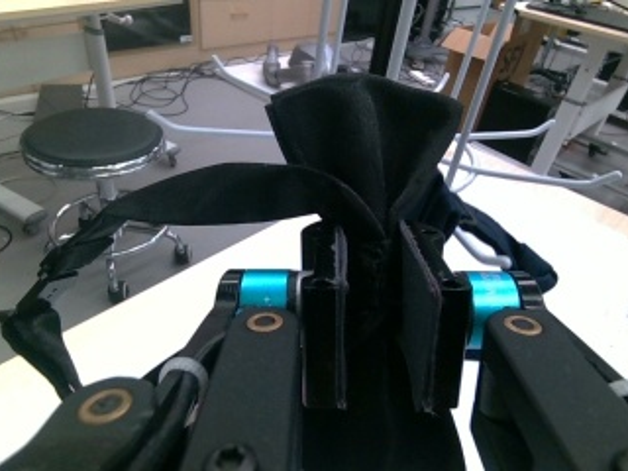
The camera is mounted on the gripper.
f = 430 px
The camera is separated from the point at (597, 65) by 168.2 cm.
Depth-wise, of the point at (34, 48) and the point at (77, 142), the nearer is the point at (77, 142).
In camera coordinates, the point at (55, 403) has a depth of 29.9 cm.
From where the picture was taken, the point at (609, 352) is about 38.8 cm away.
